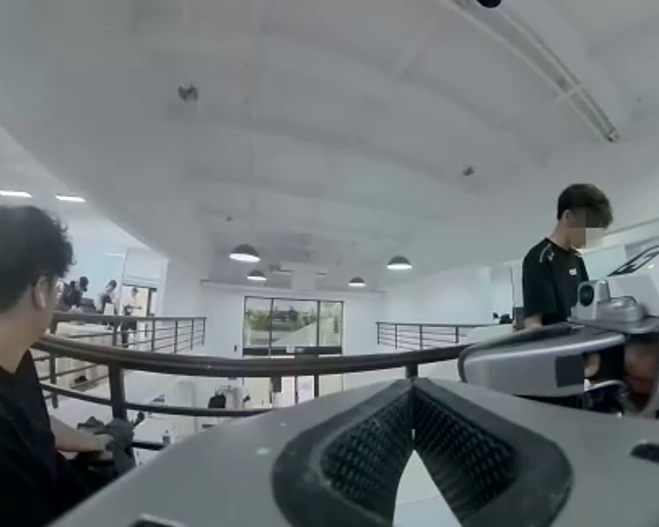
Relative to the camera, point (544, 182) sits at a depth of 2.14 m.
Measured in 3D, the distance from point (279, 70) to point (340, 370) is 2.62 m.
The camera sees point (391, 51) at a depth of 1.64 m.
A straight line from point (321, 82) to point (609, 191) would be 3.25 m long.
